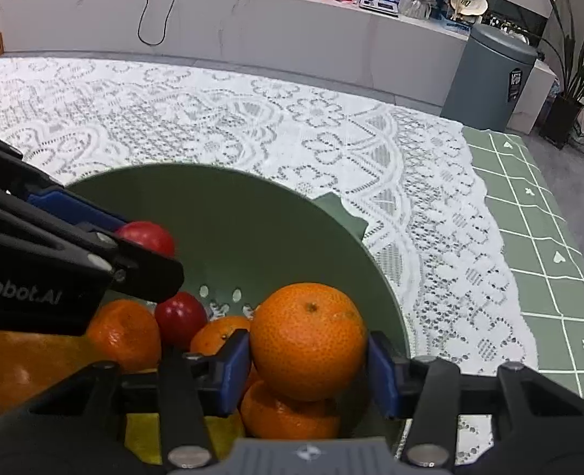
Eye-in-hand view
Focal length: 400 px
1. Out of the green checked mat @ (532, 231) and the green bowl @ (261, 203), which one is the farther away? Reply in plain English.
Between the green checked mat @ (532, 231) and the green bowl @ (261, 203), the one lying at greater depth is the green checked mat.
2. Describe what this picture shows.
A black gripper is at an orange fruit in a green bowl of colourful fruit, on a table with a white lacy cloth.
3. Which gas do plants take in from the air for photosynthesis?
Carbon dioxide
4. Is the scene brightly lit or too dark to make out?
Brightly lit
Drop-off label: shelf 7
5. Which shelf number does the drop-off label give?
The label gives shelf 7.
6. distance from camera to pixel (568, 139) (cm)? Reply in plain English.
The depth of pixel (568, 139) is 151.9 cm.
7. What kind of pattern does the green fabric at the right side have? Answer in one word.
Checked
